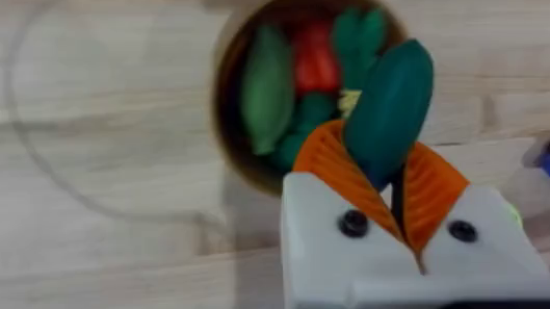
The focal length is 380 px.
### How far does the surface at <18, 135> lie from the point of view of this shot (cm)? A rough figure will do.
Roughly 31 centimeters.

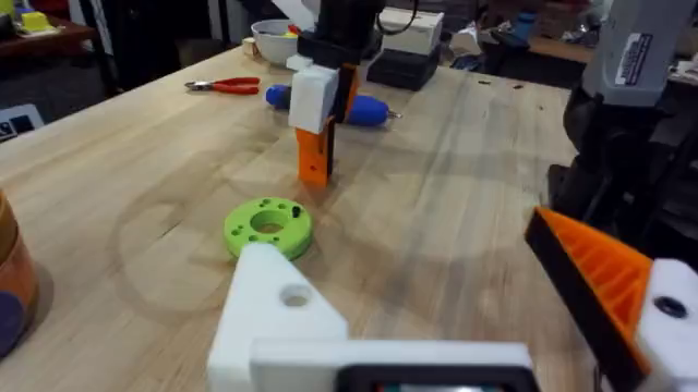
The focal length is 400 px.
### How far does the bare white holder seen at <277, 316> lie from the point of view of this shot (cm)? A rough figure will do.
Roughly 13 centimeters.

